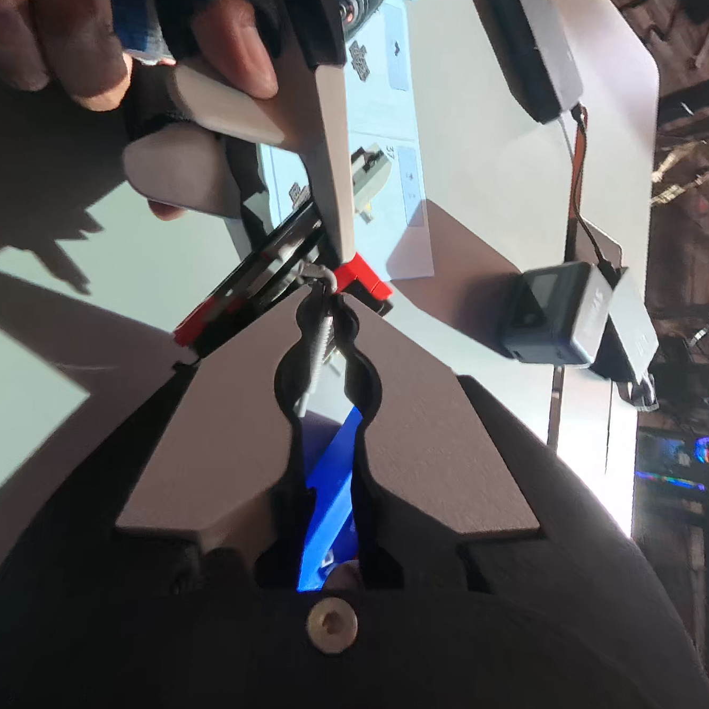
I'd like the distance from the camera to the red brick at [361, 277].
It's roughly 16.1 centimeters from the lens.

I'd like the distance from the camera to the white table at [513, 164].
It's roughly 37.1 centimeters from the lens.

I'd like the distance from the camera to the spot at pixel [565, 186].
It's roughly 42.1 centimeters from the lens.

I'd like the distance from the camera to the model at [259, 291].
It's roughly 14.5 centimeters from the lens.

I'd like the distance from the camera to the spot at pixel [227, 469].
It's roughly 7.4 centimeters from the lens.

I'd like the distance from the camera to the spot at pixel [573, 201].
It's roughly 43.0 centimeters from the lens.

